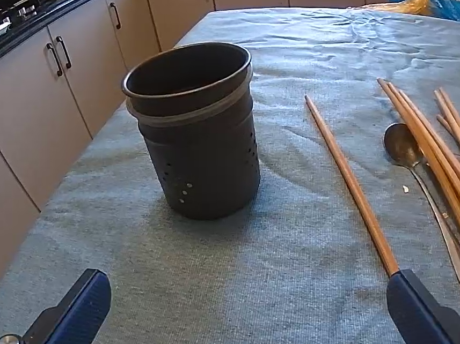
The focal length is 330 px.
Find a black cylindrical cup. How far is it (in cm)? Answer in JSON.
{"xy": [188, 97], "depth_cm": 16.6}
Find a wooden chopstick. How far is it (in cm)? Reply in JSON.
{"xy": [373, 225], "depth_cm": 20.6}
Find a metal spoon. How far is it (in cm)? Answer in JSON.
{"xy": [400, 143], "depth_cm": 25.5}
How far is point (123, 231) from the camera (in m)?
0.229
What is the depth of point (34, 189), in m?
0.895
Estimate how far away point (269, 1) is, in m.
1.424
